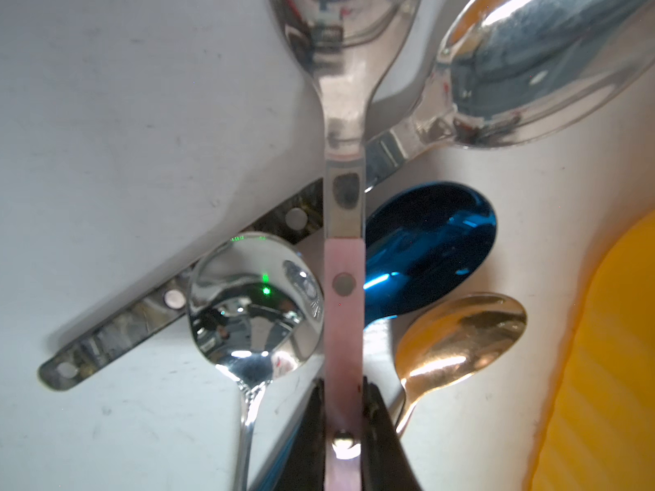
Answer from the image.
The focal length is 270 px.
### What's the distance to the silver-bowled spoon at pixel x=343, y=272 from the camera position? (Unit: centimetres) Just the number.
7.3

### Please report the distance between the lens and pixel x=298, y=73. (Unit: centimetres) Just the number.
8.0

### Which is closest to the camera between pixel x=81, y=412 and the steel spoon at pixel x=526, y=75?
steel spoon at pixel x=526, y=75

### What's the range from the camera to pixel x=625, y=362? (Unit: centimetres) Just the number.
8.4

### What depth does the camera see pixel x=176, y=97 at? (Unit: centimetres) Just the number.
8.1

